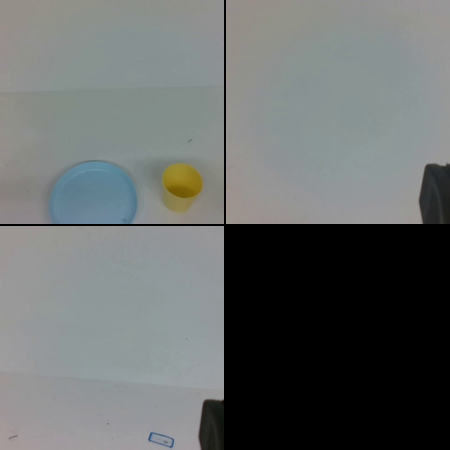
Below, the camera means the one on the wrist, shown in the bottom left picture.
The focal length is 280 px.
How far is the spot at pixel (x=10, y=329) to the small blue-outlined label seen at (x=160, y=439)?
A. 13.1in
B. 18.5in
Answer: A
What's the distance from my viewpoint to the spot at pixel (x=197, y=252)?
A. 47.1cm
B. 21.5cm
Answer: A
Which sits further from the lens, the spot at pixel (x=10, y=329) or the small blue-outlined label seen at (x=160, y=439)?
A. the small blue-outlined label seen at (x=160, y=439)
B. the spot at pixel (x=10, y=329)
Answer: B
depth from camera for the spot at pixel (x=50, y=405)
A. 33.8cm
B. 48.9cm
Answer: B
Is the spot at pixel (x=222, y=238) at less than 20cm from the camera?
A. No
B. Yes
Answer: A
